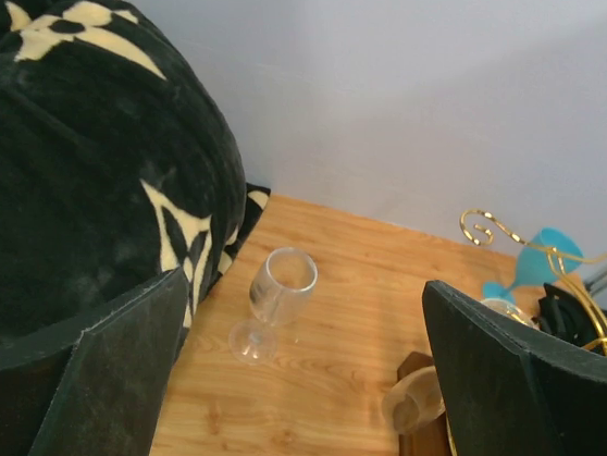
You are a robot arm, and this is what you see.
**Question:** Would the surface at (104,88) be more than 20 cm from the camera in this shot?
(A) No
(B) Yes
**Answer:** (B) Yes

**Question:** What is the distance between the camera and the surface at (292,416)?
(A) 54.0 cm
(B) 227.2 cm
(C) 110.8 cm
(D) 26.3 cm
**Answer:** (A) 54.0 cm

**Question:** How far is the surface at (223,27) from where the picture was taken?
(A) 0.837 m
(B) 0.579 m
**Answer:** (B) 0.579 m

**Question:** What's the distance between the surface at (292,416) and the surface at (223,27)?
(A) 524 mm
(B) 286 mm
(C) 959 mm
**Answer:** (A) 524 mm

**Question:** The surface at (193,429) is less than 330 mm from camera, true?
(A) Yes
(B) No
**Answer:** (B) No

